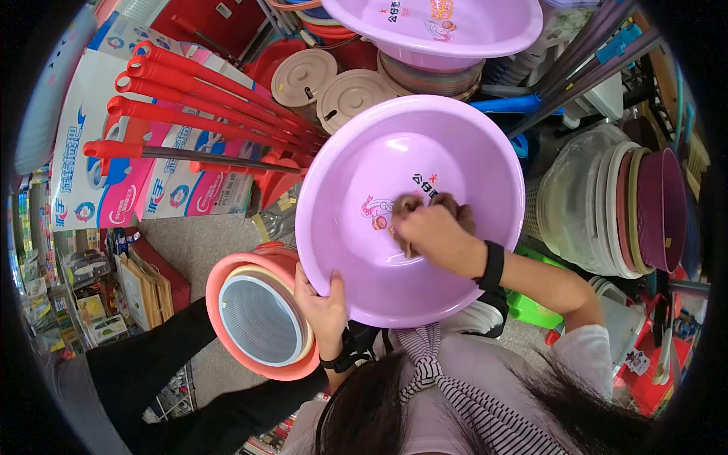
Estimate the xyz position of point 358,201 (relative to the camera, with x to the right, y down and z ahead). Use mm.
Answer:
(-6, -37, 373)

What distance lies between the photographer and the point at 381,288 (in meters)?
0.367

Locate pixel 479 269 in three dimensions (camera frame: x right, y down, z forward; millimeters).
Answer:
(142, 55, 252)

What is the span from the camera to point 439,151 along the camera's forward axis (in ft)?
1.160

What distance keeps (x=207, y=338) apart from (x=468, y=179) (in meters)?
0.847

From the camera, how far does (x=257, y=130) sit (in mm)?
450

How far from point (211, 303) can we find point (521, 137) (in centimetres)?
107.4

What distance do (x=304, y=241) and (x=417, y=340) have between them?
0.212 m

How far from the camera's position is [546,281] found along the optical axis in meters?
0.229

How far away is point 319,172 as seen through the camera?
0.771ft

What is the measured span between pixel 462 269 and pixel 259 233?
2.619 ft

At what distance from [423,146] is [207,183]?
62.3cm

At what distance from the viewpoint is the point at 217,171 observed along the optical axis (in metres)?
0.594

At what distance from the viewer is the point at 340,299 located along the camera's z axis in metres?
0.279

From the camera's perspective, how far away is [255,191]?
35.61 inches

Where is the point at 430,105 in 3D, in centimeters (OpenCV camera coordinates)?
(7.4, -12.8, 22.1)

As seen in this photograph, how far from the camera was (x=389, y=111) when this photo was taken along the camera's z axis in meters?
0.222
